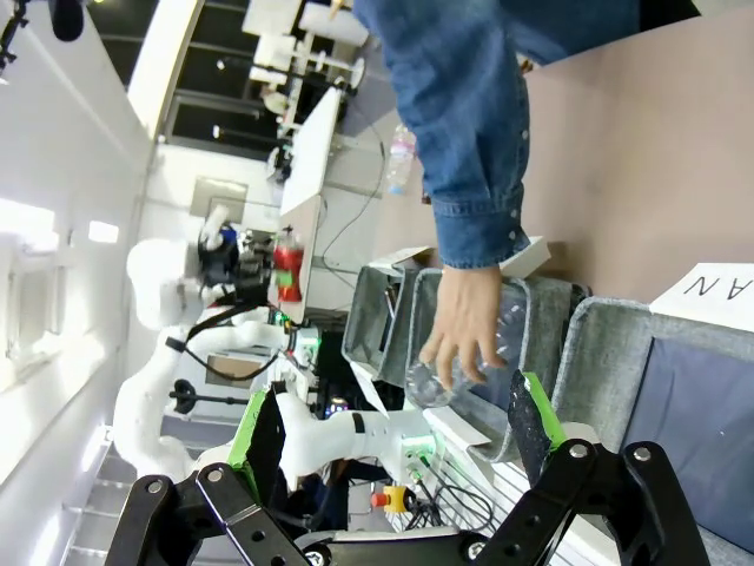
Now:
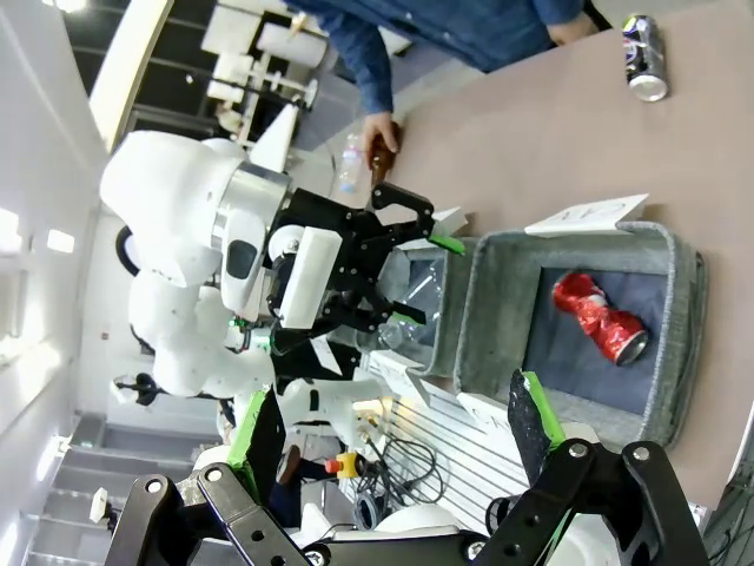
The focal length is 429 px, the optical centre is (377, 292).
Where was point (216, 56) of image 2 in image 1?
[257, 37]
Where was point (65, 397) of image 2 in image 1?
[111, 387]
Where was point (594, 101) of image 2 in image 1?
[725, 107]
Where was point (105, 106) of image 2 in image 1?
[145, 94]
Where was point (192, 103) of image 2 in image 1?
[236, 85]
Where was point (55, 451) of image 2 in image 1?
[102, 440]
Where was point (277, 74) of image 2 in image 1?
[322, 54]
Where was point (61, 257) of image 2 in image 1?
[105, 248]
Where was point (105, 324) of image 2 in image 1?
hidden
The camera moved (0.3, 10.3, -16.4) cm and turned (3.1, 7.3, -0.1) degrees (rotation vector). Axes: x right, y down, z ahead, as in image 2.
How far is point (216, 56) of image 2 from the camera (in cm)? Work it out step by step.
In image 1: (257, 37)
Lens distortion: too large to triangulate
Depth by eye ~ 528.1 cm
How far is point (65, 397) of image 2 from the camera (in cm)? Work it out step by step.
In image 1: (111, 387)
Lens distortion: too large to triangulate
Depth by eye ~ 413.4 cm
